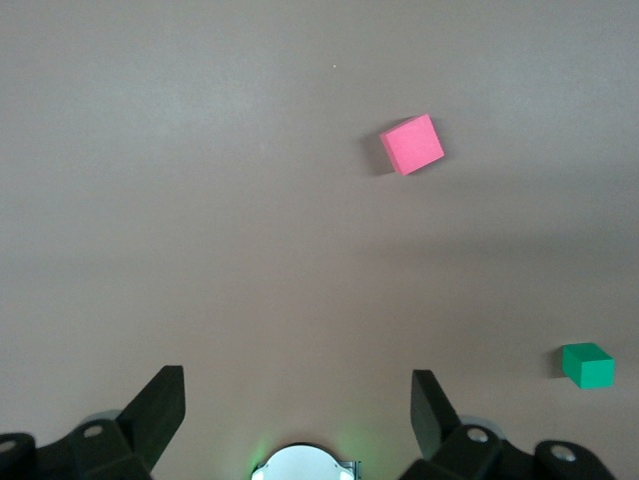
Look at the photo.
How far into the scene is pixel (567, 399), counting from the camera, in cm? Approx. 66.6 cm.
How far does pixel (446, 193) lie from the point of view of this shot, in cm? Approx. 57.4 cm.
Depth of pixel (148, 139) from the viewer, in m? Approx. 0.559 m.
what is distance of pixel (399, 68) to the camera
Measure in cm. Approx. 52.8 cm.
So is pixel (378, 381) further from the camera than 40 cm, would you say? Yes.
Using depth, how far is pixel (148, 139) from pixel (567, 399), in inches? Approx. 31.7 in.
